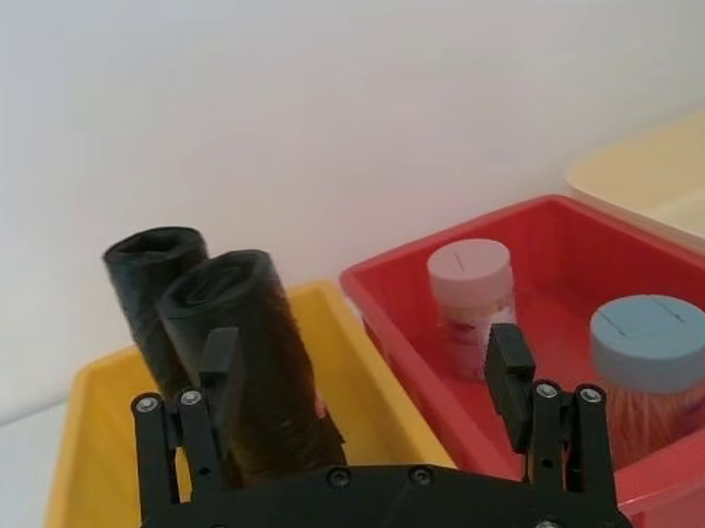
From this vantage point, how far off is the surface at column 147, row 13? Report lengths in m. It's roughly 0.371 m from the lens.
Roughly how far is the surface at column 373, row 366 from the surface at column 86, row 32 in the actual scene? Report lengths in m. Roughly 0.275 m in a straight line.
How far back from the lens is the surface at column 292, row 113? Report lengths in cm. About 43.3 cm from the camera.
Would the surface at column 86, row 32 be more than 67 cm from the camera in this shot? No.
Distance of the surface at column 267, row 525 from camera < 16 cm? Yes.
